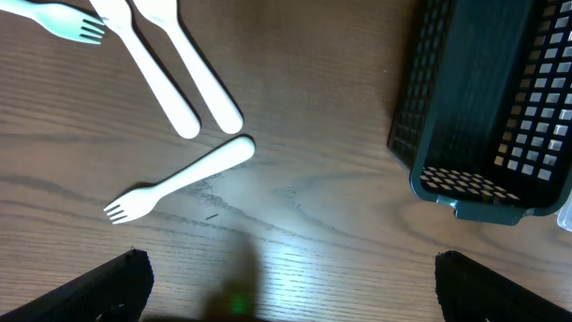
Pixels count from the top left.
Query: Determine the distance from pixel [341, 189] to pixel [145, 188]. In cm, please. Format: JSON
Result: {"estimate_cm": 19.2}
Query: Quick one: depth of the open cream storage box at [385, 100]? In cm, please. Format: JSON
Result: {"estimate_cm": null}
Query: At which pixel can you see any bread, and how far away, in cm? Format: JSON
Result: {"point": null, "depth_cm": null}
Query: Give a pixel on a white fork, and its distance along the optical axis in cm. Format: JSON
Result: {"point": [179, 178], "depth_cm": 29.3}
